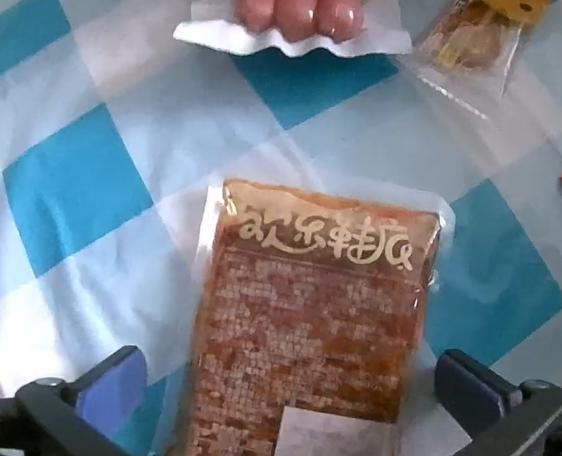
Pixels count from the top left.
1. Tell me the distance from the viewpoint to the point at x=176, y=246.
6.4 in
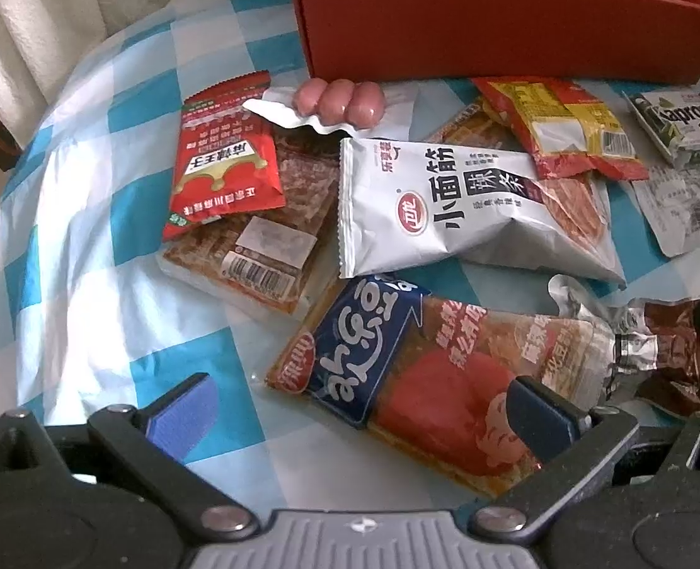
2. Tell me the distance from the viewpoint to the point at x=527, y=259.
7.9 in
